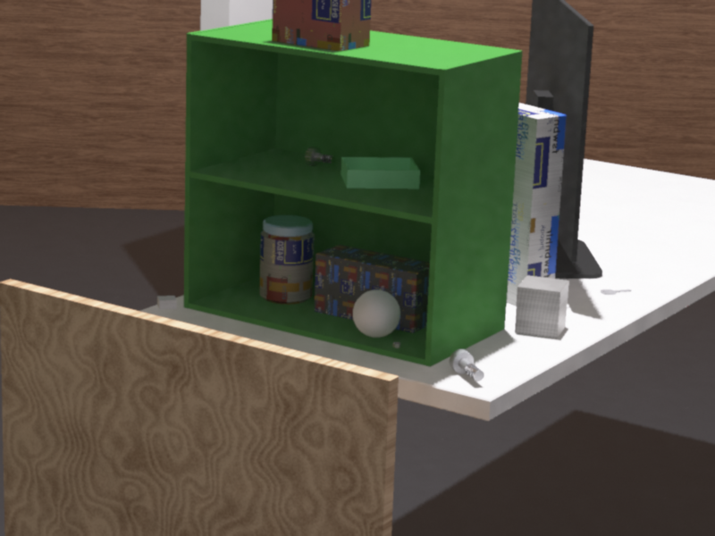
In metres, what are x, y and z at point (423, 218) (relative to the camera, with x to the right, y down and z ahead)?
(0.088, -0.066, 2.361)

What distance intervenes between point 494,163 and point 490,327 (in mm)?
244

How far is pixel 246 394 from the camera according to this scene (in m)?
2.16

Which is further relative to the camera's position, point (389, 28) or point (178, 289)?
point (389, 28)

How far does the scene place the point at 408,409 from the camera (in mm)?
4194

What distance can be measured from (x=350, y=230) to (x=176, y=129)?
3.26 meters

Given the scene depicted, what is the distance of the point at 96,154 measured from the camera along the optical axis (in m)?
5.89

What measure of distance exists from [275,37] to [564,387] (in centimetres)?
211.2

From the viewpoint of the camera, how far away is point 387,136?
2619 mm

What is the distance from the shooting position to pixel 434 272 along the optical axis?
236.9 centimetres

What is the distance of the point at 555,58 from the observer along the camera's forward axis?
284.6 cm

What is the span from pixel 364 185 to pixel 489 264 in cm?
20.9

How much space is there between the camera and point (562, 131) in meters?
2.63

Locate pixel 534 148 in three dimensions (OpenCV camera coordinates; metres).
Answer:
(0.260, -0.176, 2.610)

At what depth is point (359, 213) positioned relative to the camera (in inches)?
105.35

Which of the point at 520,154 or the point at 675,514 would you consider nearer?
the point at 520,154

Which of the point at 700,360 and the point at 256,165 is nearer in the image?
the point at 256,165
